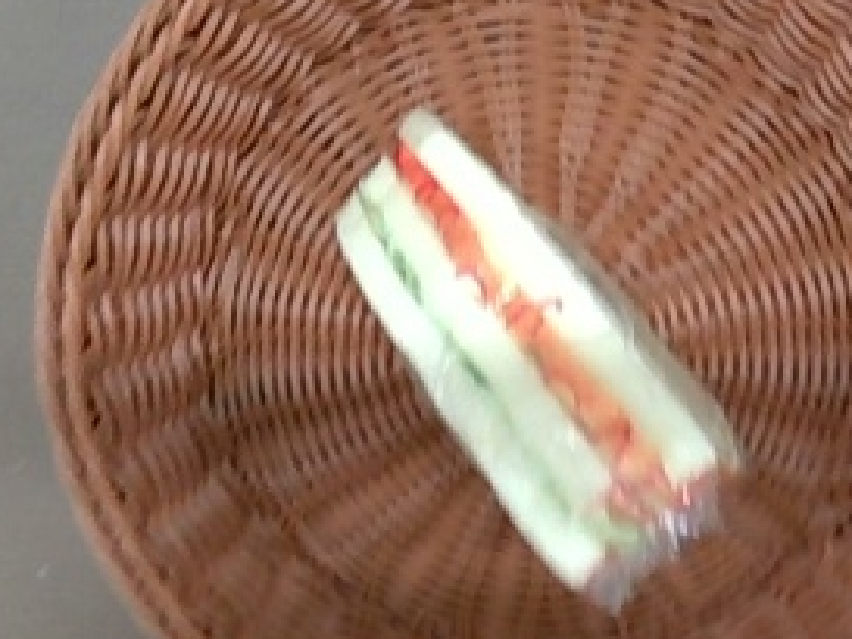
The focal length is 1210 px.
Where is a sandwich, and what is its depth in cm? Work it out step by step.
Position in the image: (532, 363)
Edge pixels: (443, 423), (604, 280)
Span in pixels = √((604 − 443)² + (423 − 280)²) = 215 px
Physical span ≈ 5.6 cm
Distance = focal length × physical span / span in pixels = 1210 × 5.6 / 215 = 31.5 cm
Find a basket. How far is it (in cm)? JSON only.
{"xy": [185, 587], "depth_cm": 37.5}
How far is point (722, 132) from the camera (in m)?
0.375
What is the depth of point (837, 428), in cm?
39.7
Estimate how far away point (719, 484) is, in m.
0.289
